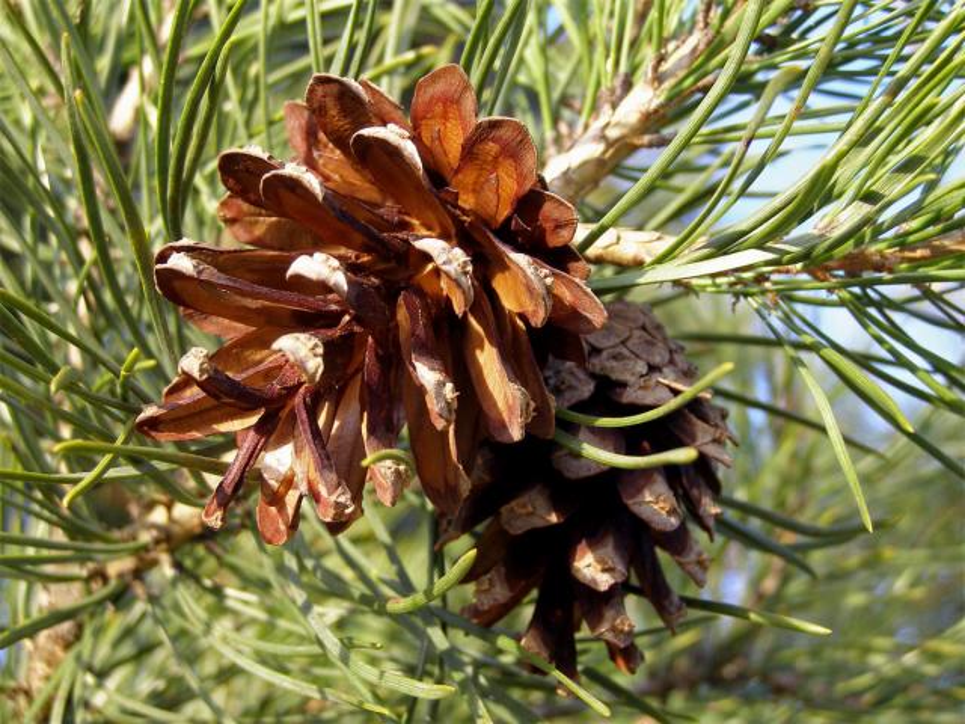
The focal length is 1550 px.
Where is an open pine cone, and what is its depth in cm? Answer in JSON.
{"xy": [373, 300], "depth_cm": 15.0}
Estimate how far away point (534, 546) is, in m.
0.177
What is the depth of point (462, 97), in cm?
15.2
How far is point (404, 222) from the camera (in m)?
0.161
